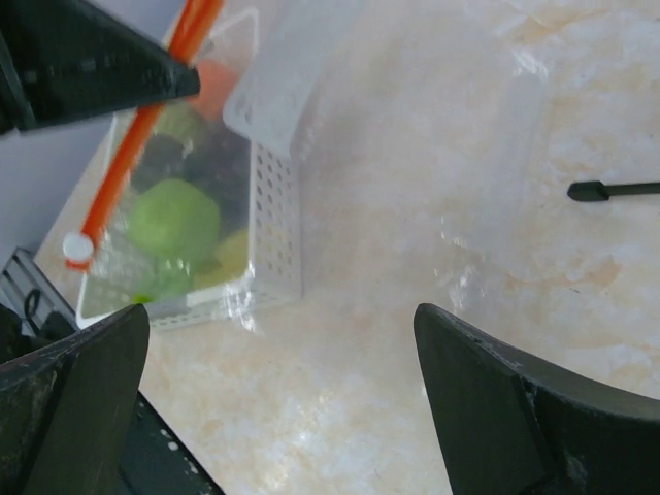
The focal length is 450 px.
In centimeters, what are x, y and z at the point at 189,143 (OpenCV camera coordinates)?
(-13.8, -10.2, 42.7)

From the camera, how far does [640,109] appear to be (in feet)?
1.010

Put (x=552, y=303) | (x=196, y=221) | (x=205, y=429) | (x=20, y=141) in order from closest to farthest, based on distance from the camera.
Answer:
(x=552, y=303) < (x=196, y=221) < (x=205, y=429) < (x=20, y=141)

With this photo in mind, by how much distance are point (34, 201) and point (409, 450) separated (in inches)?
27.34

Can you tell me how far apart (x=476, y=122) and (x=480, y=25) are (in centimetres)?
9.8

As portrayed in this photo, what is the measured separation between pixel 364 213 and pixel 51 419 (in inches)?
12.60

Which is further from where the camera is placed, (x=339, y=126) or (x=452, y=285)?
(x=339, y=126)

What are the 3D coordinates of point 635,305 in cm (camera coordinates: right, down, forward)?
(17.6, 3.4, 27.0)

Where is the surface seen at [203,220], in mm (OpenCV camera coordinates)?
(-104, -23, 361)

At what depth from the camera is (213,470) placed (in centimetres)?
36.6

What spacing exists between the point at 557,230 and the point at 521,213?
26mm

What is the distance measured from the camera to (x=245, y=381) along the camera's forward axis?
382mm

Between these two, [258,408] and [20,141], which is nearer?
[258,408]

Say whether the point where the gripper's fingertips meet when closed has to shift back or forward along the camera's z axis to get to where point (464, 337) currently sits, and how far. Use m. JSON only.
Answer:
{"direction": "back", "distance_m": 0.035}

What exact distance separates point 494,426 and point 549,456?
1.9cm

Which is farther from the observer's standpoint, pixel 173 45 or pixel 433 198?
pixel 433 198

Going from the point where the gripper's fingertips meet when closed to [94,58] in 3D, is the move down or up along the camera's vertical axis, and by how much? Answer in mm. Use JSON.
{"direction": "up", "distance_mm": 110}

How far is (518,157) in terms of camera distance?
336 millimetres

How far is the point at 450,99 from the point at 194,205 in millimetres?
231

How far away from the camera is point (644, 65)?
1.039 ft

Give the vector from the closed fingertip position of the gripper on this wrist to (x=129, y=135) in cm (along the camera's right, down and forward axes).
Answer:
(-9.0, -8.1, 8.0)

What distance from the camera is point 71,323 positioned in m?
0.542

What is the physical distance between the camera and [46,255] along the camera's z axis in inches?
25.08

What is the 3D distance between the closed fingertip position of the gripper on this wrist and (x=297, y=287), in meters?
0.230

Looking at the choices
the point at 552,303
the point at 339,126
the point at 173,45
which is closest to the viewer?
the point at 173,45

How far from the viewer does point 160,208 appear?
13.77 inches

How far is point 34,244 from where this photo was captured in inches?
28.05
